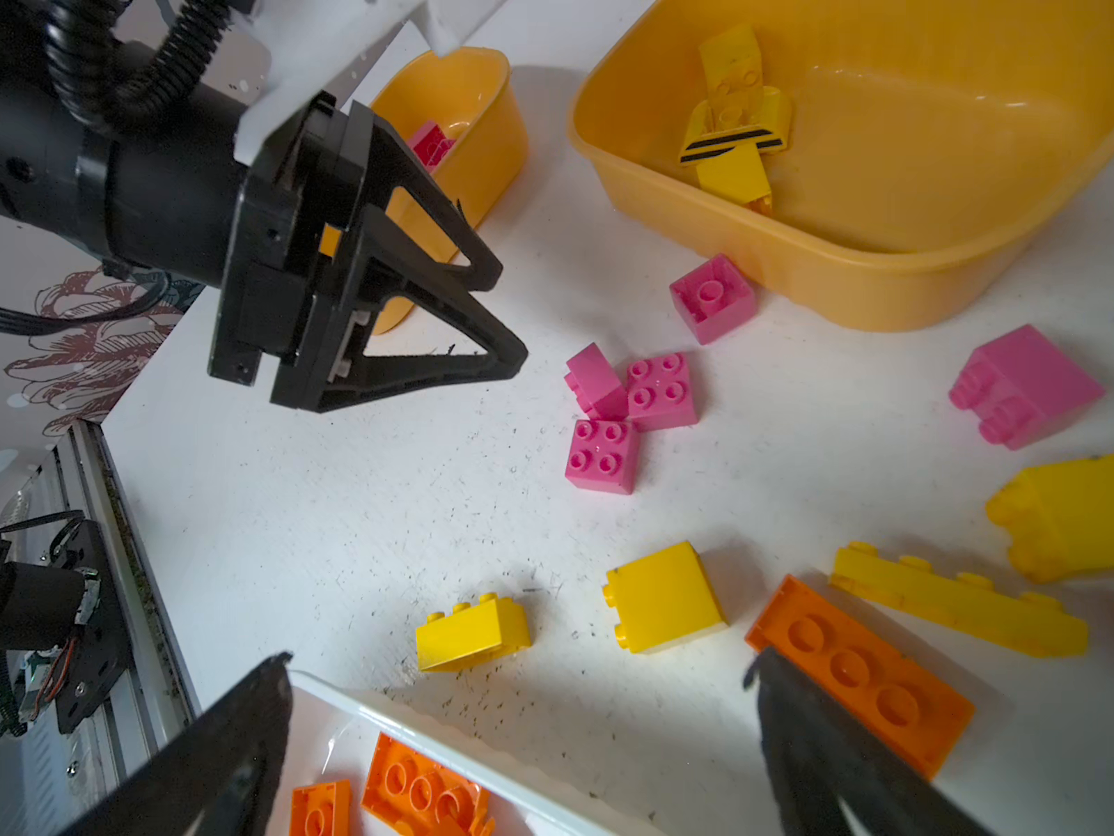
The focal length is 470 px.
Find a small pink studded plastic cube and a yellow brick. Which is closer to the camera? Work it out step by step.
Small pink studded plastic cube: at (1021, 384), depth: about 16.7 cm
Yellow brick: at (482, 631), depth: about 22.2 cm
Depths: 16.7 < 22.2
Answer: small pink studded plastic cube
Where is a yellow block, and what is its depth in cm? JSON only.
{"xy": [1025, 622], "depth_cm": 14.5}
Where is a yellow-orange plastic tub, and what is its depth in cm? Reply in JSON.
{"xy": [966, 109], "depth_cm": 24.4}
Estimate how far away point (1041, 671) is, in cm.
15.9
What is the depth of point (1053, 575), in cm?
15.6
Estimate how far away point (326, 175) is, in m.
0.15
